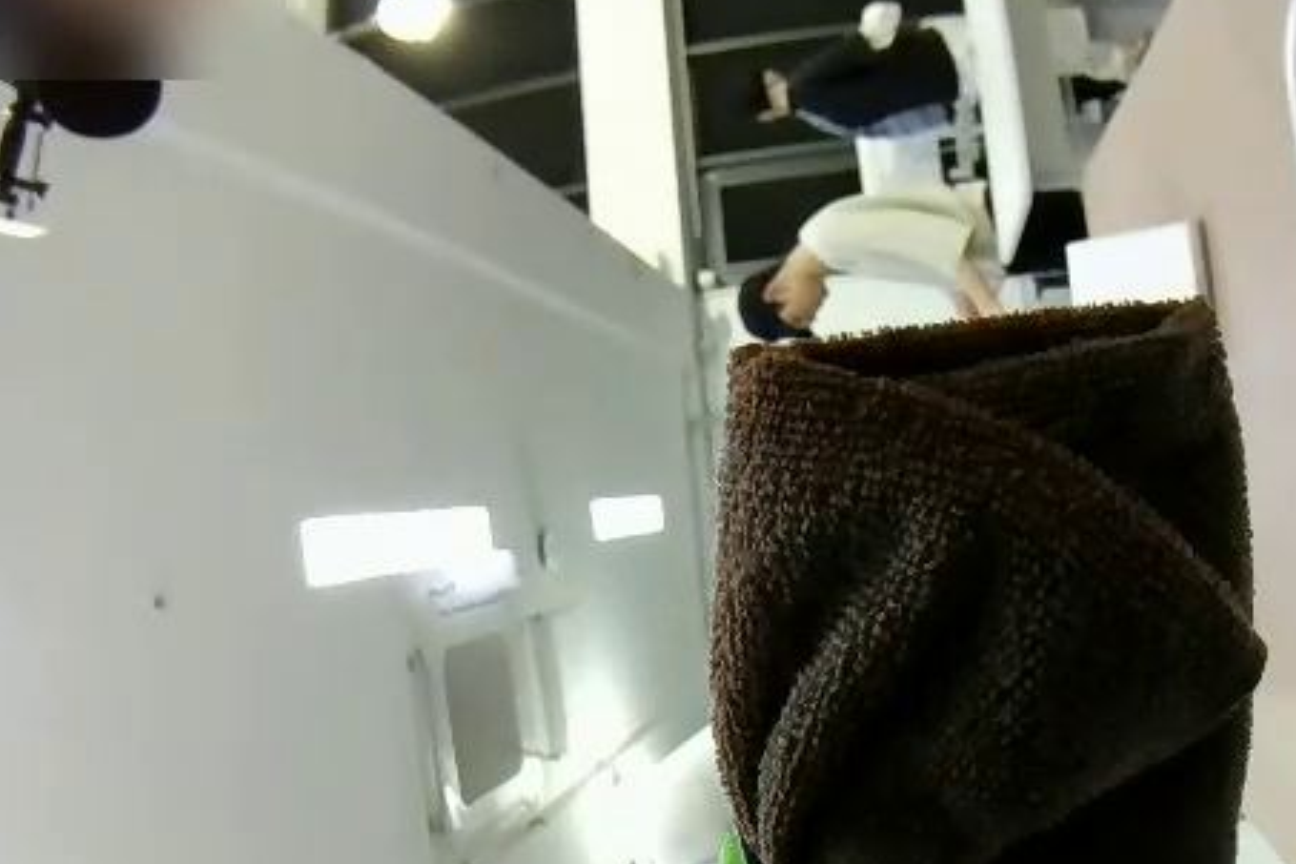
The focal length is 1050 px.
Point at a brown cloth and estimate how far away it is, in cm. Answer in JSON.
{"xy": [985, 670], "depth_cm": 12.4}
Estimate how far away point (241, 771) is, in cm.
210.8
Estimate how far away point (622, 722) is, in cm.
434.0
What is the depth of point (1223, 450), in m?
0.13
